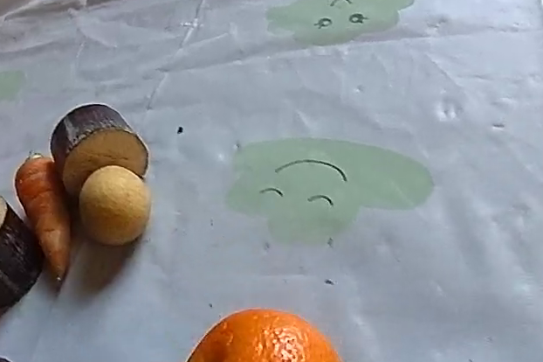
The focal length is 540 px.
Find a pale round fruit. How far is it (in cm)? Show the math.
Position in the image: (113, 201)
Opposite edges: (114, 166), (114, 245)
Apparent size = 245 - 166 = 79 px
Real size ≈ 2.6 cm
Distance = focal length · real size / apparent size = 540 · 2.6 / 79 = 17.8 cm
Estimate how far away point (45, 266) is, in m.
0.191
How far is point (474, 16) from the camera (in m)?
0.197
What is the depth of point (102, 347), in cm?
16.2
